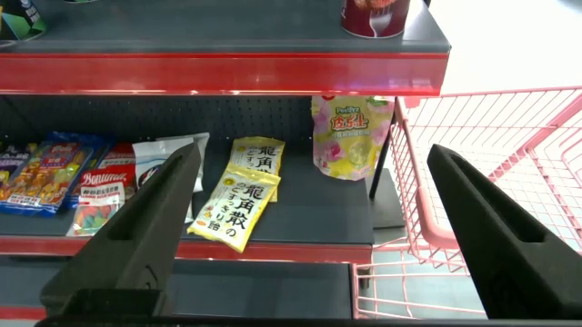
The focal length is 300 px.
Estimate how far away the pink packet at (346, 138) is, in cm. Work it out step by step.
True size ≈ 15.8 cm
Edge pixels: (313, 138), (386, 138)
Size in pixels = 386 − 313 = 73 px
Distance = focal length × true size ÷ size in pixels = 300 × 15.8 ÷ 73 = 64.9 cm
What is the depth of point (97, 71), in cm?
29.8
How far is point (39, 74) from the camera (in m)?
0.30
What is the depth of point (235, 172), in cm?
70.2
